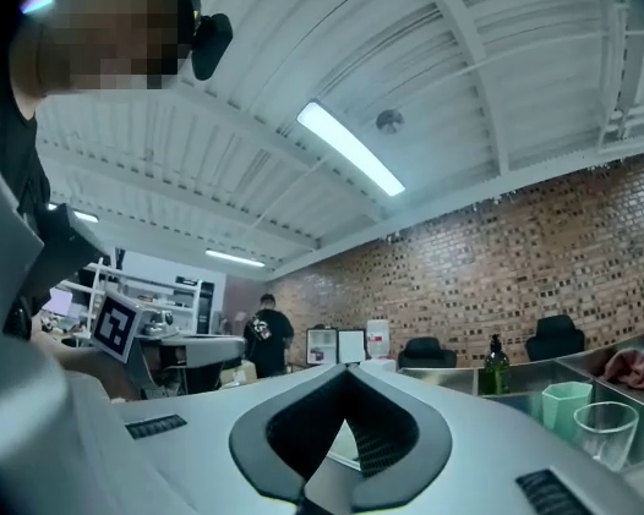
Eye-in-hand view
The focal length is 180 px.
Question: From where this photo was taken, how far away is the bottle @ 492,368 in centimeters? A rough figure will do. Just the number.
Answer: 30

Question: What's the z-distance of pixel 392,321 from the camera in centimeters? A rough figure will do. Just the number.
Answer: 252

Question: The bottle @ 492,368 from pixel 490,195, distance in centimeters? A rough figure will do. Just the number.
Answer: 261

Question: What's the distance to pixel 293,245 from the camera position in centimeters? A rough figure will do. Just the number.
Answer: 497

